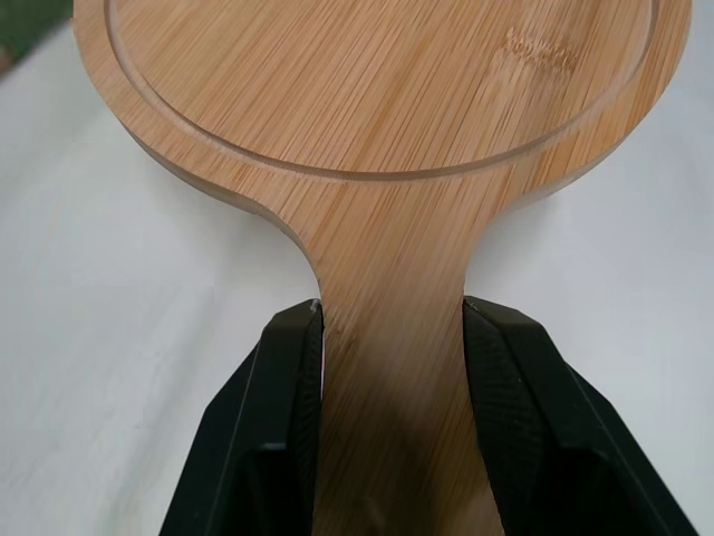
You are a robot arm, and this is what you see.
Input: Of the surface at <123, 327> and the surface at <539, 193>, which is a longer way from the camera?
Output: the surface at <123, 327>
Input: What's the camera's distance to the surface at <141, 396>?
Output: 144mm
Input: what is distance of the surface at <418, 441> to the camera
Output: 85mm
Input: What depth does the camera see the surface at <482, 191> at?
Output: 107mm
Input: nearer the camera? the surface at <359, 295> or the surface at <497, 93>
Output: the surface at <359, 295>
